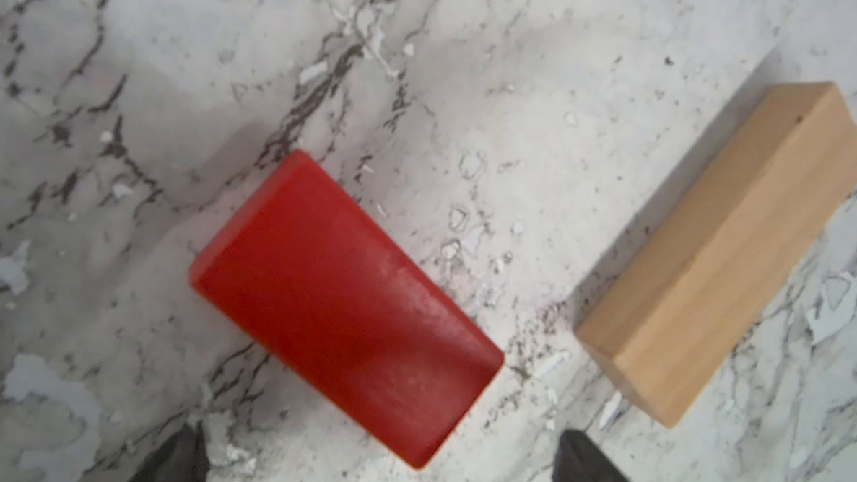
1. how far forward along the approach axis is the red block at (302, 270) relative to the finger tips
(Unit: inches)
0.3 in
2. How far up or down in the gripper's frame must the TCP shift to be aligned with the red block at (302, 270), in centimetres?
3.5 cm up
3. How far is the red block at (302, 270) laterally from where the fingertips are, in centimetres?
1.2 cm left
